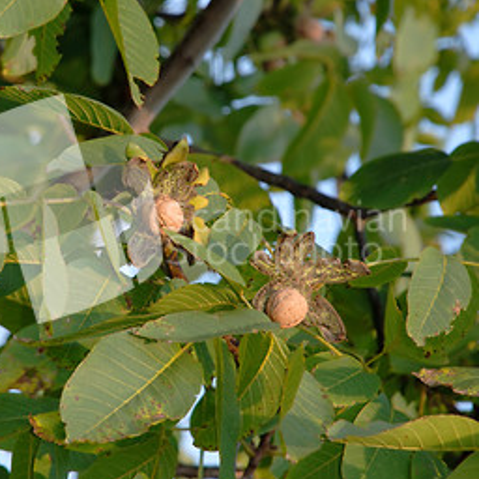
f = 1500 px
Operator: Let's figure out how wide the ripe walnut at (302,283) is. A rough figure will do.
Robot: Roughly 8 centimetres.
